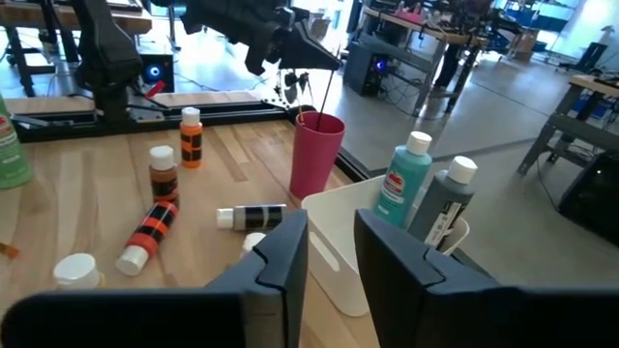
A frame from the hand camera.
- In this picture, how far from the camera is the surface at (181, 72)?
- From where the picture was taken, the surface at (181, 72) is about 125.4 in away.
- Is the surface at (395, 97) or the surface at (218, 30) the nearer one?
- Between the surface at (395, 97) and the surface at (218, 30), the lens is nearest to the surface at (218, 30).
- How far does the surface at (20, 116) lie from the point of view of this shot?
- The surface at (20, 116) sits 20.3 in from the camera.
